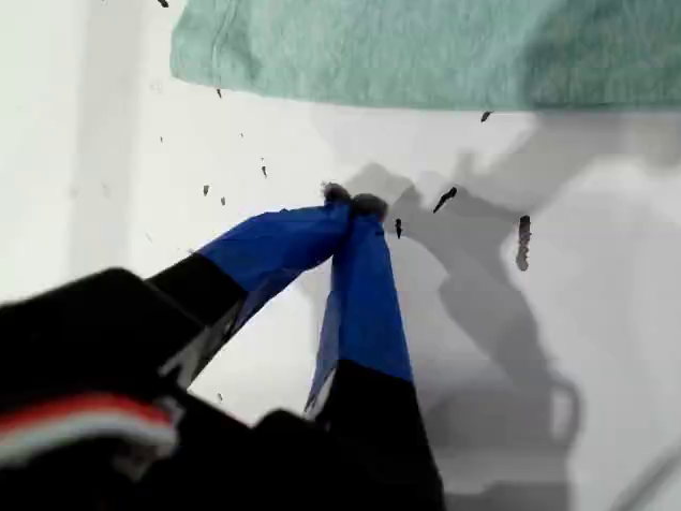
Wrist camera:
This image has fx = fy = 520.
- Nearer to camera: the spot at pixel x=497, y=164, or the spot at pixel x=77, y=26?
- Going with the spot at pixel x=497, y=164.
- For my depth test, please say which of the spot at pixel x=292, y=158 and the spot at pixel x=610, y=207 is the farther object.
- Probably the spot at pixel x=292, y=158.
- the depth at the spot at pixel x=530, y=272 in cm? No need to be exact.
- Around 16 cm.
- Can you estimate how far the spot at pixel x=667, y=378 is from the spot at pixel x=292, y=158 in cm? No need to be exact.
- The distance is about 14 cm.
